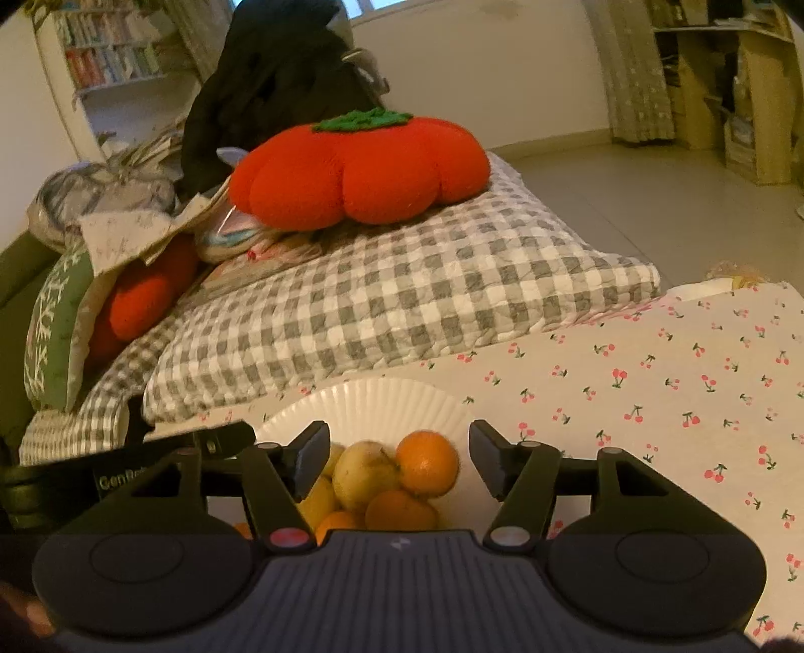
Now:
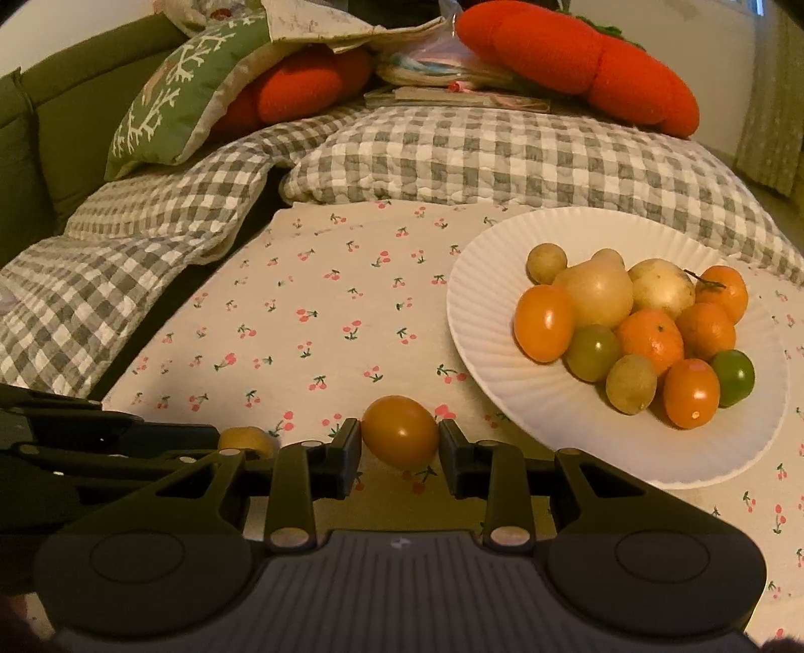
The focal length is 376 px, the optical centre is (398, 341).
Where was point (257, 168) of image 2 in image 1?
[114, 412]
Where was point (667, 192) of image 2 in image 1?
[427, 305]
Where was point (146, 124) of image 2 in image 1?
[37, 378]
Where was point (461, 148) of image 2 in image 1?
[237, 350]
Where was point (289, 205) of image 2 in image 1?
[152, 426]
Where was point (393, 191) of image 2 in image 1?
[208, 402]
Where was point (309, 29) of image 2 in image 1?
[122, 249]
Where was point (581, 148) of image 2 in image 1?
[332, 302]
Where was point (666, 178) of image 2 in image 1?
[422, 289]
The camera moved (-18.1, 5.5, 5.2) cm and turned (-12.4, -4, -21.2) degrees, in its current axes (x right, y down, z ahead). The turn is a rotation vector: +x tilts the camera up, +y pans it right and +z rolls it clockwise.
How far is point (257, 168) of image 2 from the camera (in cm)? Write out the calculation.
In image 1: (114, 412)
Lens distortion: too large to triangulate
Depth ≈ 33.2 cm
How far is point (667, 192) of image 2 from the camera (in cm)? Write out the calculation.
In image 1: (427, 305)
Lens distortion: too large to triangulate
Depth ≈ 26.2 cm
